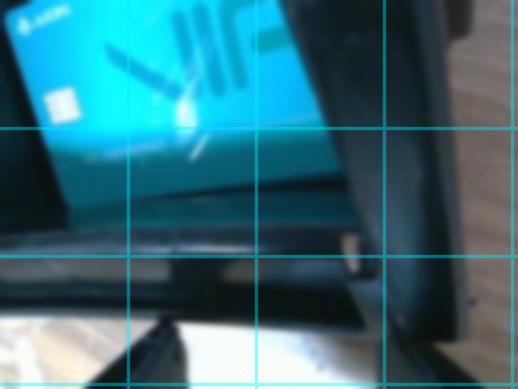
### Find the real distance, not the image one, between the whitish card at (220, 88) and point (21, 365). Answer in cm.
12.9 centimetres.

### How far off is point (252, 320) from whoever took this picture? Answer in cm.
8.6 centimetres.

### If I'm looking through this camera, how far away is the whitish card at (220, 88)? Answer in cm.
9.9 centimetres.

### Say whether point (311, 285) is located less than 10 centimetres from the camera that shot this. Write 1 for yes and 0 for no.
1

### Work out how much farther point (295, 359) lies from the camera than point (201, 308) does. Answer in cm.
2.6 centimetres.

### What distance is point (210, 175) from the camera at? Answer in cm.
10.6 centimetres.

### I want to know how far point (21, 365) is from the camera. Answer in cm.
16.1 centimetres.

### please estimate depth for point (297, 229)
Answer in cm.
6.9 centimetres.

